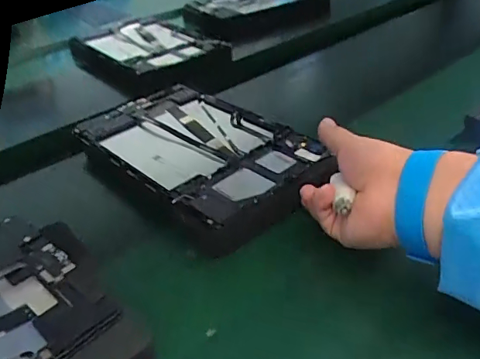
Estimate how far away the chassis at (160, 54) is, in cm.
73.6
